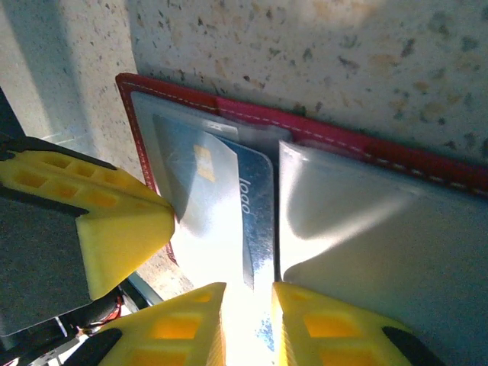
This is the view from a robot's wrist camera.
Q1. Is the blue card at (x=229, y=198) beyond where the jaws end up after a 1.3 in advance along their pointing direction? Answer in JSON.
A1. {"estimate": false}

